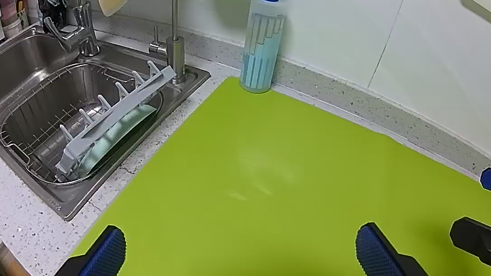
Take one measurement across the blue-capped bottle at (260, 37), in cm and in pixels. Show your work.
Physical size ≈ 5.9 cm
Edge pixels: (246, 35), (280, 40)
Apparent size = √((280 − 246)² + (40 − 35)²) = 34 px
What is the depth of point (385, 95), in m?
0.476
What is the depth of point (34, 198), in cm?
32.3
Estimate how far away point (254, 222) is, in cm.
34.9
